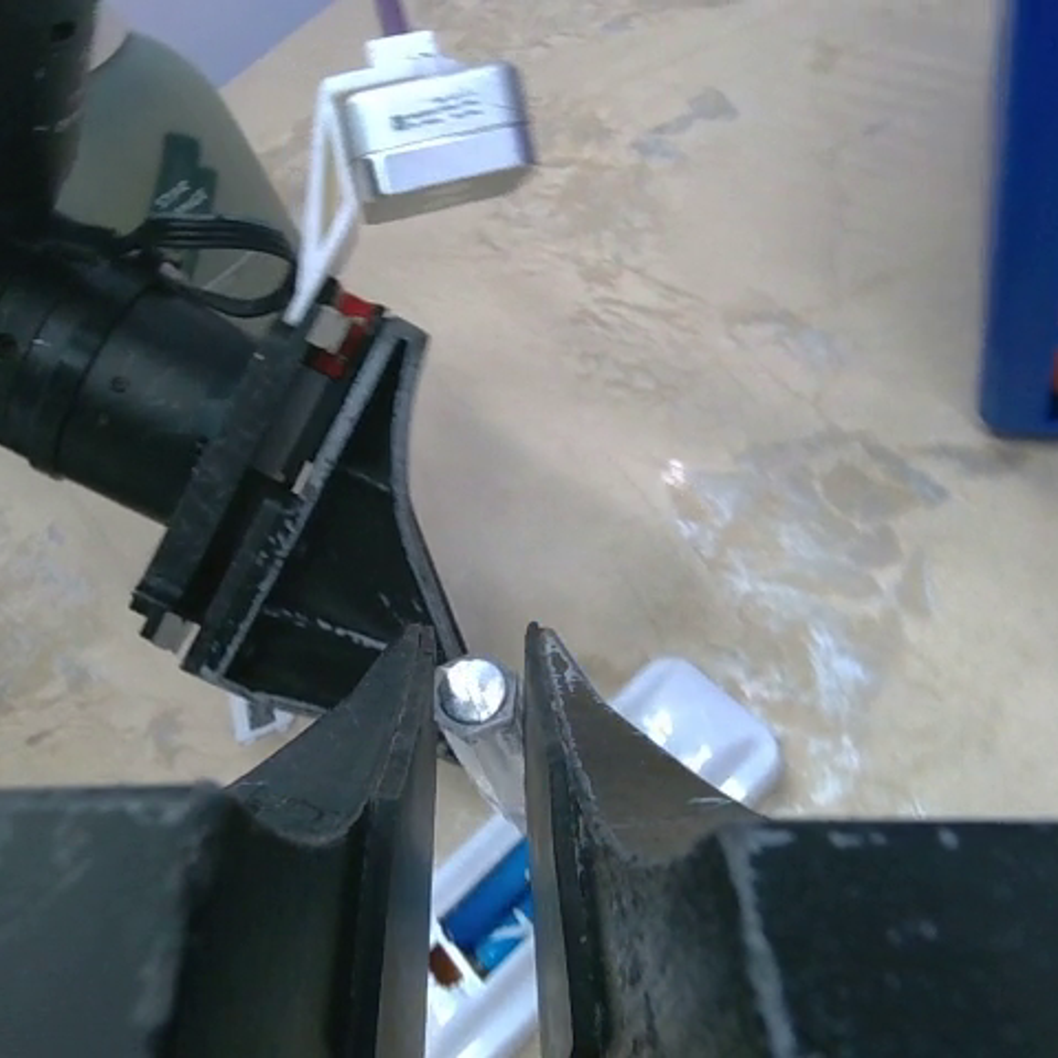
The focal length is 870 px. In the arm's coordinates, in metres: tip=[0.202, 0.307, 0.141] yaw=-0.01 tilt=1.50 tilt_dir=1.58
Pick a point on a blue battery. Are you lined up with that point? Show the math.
Blue battery: at (483, 909)
Where the gripper would land, going straight down: (629, 854)
Offset right in the image ≈ -0.038 m
Offset up in the image ≈ -0.016 m
Image right, in the arm's axes = (cos(yaw), sin(yaw)) = (cos(-0.01), sin(-0.01)) = (1.000, -0.010)
Image up, in the arm's axes = (-sin(yaw), cos(yaw)) = (0.010, 1.000)
Move = offset right · image right + offset up · image up = -0.038 · (1.000, -0.010) + (-0.016) · (0.010, 1.000) = (-0.038, -0.016) m
Target = tip + move = (0.202, 0.307) + (-0.038, -0.016) = (0.164, 0.291) m
Length of the move = √((-0.038)² + (-0.016)²) = 0.041 m
Lined up (within 0.02 m)? 0.041 ≥ 0.02, so no
